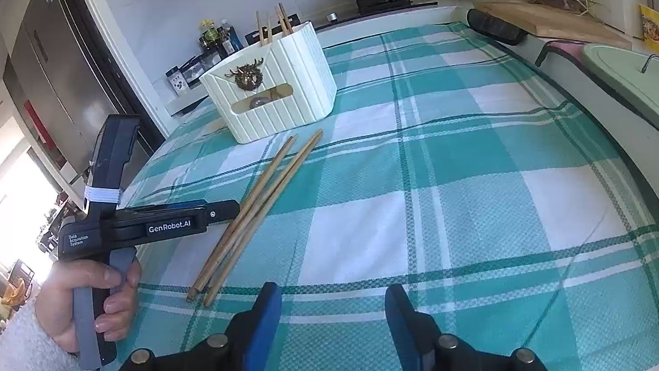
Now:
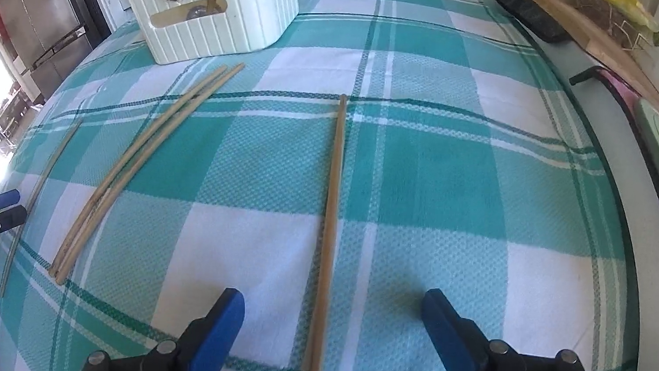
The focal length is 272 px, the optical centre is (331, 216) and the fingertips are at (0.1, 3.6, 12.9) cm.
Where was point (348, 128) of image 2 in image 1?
[402, 145]
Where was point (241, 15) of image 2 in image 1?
[304, 95]
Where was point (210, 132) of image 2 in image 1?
[312, 171]
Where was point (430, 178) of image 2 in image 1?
[460, 154]
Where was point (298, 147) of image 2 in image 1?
[375, 163]
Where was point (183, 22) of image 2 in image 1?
[259, 107]
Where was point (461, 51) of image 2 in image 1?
[458, 79]
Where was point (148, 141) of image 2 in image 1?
[267, 186]
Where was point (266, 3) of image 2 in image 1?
[319, 84]
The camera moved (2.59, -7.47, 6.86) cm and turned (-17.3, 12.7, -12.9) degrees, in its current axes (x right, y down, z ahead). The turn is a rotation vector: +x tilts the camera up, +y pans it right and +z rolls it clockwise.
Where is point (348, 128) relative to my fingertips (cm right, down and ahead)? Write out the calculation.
Match in image 1: (402, 145)
Lens distortion: small
Without the rotation = (402, 145) rotated by (17.3, -12.7, 12.9) degrees = (370, 66)
Disparity in y = 66 - 128 = -62 px
Pixels from centre = 66 - 216 = -150 px
Depth = (focal length * move down - pixels from centre * move ahead) / disparity = (272 * (-7.47) - (-150) * 6.86) / (-62) = (-2031.84 - (-1029)) / (-62) = -1002.84 / (-62) = 16.2 cm
Right of the camera: about 1.0 cm
Down from the camera: about -5.4 cm
From the fingertips = (right, down, depth) - fingertips = (1.0, -5.4, 16.2) - (0.1, 3.6, 12.9) = (0.9, -9.0, 3.3) cm
Would the fingertips close on that exact spot? no
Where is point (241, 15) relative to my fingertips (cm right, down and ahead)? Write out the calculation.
Match in image 1: (304, 95)
Lens distortion: too large to triangulate
Depth by eye: about 17.8 cm
Right of the camera: about -7.8 cm
Down from the camera: about -17.4 cm
From the fingertips = (right, down, depth) - fingertips = (-7.8, -17.4, 17.8) - (0.1, 3.6, 12.9) = (-7.9, -21.0, 4.9) cm
Would the fingertips close on that exact spot? no
